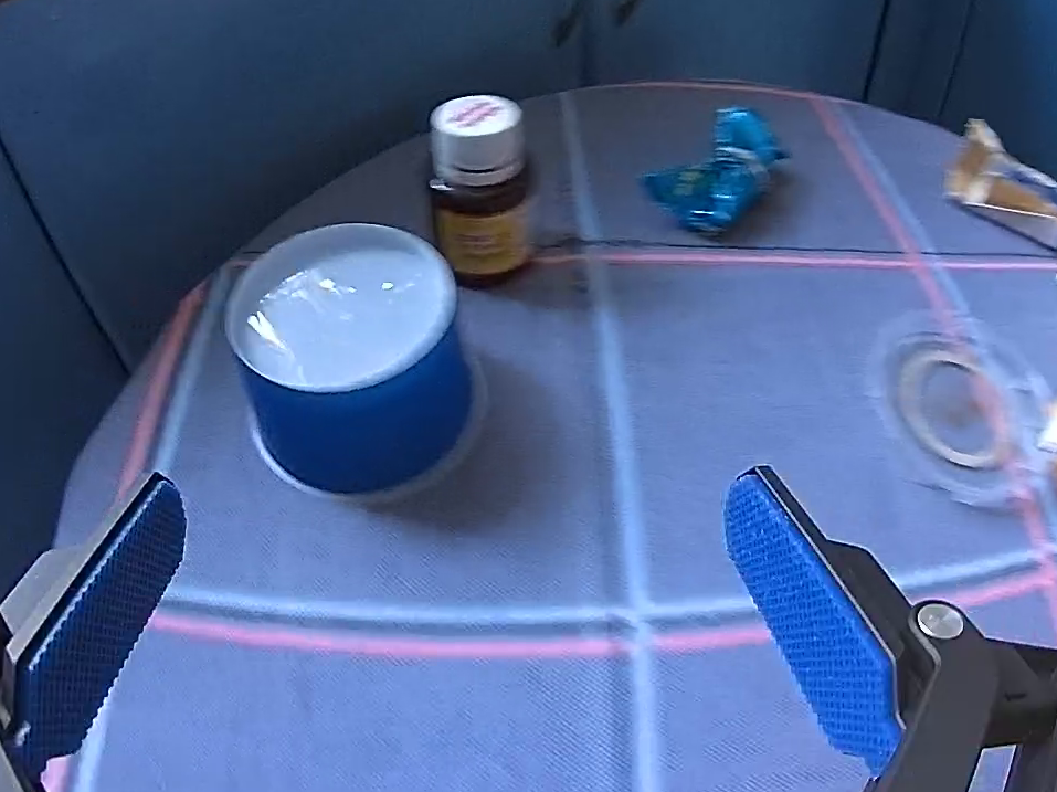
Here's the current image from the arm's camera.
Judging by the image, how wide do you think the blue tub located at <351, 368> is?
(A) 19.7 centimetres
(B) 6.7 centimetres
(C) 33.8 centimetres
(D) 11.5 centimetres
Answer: (B)
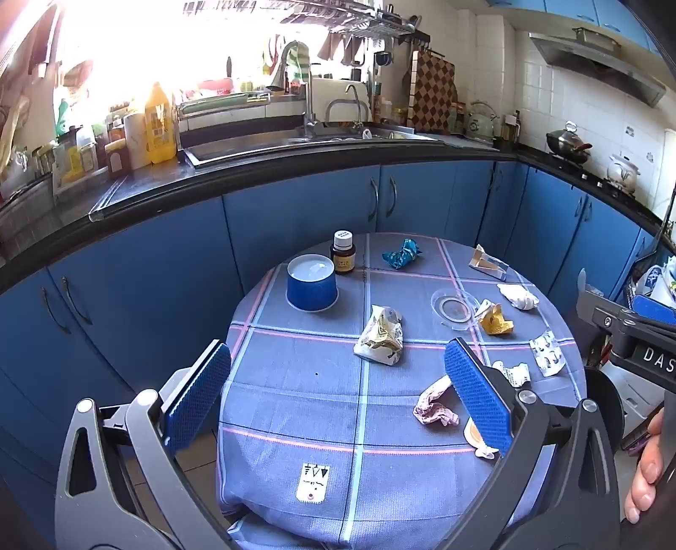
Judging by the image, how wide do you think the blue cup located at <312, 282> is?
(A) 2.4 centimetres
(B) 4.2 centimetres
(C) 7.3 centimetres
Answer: (C)
